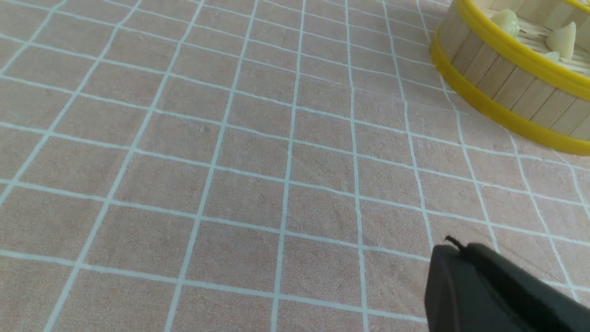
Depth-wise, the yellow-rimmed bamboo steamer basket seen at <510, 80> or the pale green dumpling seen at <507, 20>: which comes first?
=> Measured from the camera, the closer of the yellow-rimmed bamboo steamer basket seen at <510, 80> and the pale green dumpling seen at <507, 20> is the yellow-rimmed bamboo steamer basket.
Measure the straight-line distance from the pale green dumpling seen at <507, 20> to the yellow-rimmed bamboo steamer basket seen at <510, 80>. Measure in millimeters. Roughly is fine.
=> The straight-line distance between the pale green dumpling seen at <507, 20> and the yellow-rimmed bamboo steamer basket seen at <510, 80> is 102 mm.
